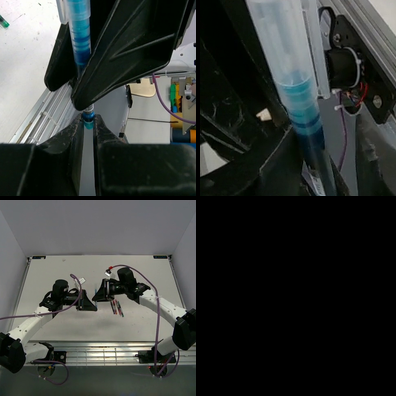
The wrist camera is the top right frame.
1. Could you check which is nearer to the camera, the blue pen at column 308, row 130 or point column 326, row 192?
The blue pen at column 308, row 130.
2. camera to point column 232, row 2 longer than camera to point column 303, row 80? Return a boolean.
True
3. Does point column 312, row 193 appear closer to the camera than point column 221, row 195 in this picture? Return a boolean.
False
